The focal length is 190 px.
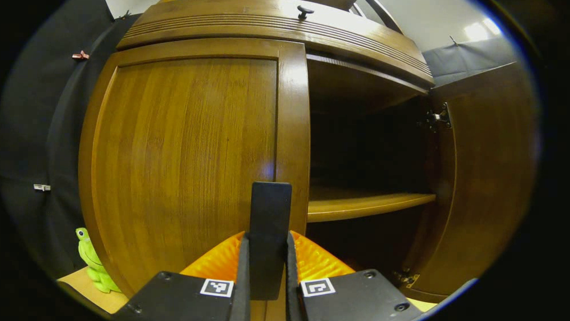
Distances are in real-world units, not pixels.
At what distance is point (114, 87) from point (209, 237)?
0.756 ft

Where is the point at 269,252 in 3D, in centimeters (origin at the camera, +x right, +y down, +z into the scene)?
(-1.0, 8.0, 12.3)

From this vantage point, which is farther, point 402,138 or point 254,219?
point 402,138

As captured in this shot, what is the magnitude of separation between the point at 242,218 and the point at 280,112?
0.120 metres

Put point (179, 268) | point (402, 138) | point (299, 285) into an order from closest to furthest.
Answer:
1. point (299, 285)
2. point (179, 268)
3. point (402, 138)

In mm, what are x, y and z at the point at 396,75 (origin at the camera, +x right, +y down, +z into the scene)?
(197, -157, 236)

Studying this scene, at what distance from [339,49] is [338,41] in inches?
0.73

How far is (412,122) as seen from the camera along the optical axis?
32.1 centimetres

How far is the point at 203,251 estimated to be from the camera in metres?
0.153

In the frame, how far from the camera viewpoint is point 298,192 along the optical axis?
0.172m

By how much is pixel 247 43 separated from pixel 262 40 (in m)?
0.019

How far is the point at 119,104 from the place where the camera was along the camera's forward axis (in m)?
0.133

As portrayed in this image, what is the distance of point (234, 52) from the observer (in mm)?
161

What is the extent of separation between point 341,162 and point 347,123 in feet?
0.448

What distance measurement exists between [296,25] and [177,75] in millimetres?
177

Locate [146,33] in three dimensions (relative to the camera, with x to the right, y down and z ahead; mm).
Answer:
(-190, -202, 137)

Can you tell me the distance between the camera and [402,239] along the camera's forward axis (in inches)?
12.47

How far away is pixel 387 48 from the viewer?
22.5 centimetres

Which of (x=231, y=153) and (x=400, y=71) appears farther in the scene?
(x=400, y=71)

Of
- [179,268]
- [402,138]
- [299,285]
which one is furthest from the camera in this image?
[402,138]

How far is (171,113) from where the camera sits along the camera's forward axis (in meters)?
0.149

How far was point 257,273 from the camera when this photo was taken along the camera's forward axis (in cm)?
12.1

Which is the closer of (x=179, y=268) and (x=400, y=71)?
(x=179, y=268)
